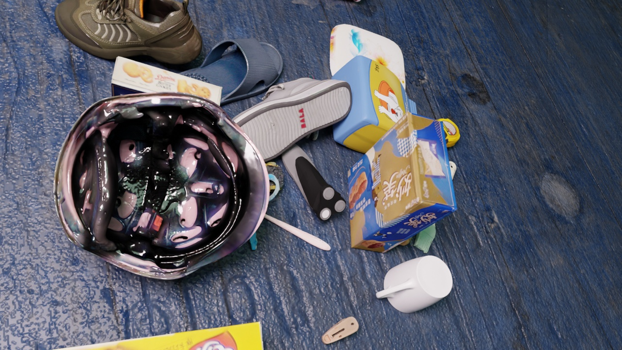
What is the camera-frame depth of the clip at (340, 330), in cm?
68.2
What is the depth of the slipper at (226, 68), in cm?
78.4
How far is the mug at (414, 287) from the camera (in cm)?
72.5
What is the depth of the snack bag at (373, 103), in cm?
87.9
